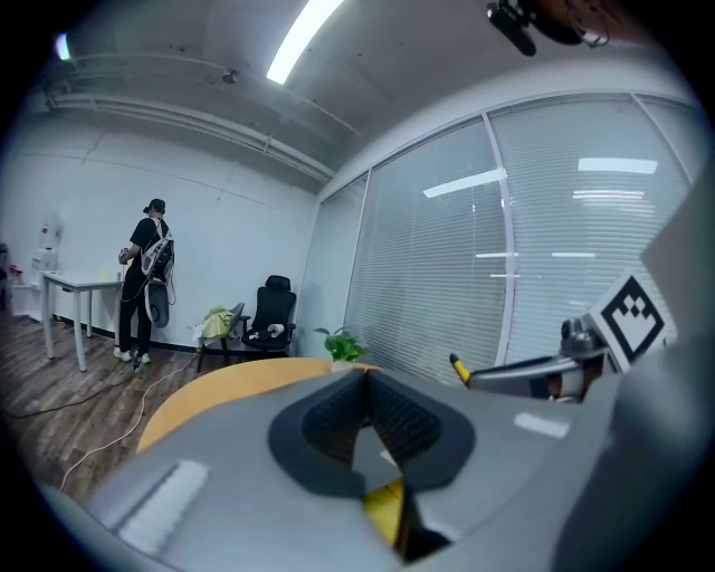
What's farther from the viewpoint: the spot at (210, 207) or the spot at (356, 267)?
Answer:
the spot at (210, 207)
Estimate the real-world distance between the spot at (285, 159) and the spot at (244, 148). Give it in metres.
Answer:
~0.76 m
I want to know how far the spot at (210, 207) is from the spot at (307, 171). Give it in metres.
Answer:
~1.36 m
depth of the spot at (298, 255)
Give it in metres.
Answer:
~2.35 m
How far away from the viewer does the spot at (307, 171) sit? Give it in metres.
Answer:
~2.02 m
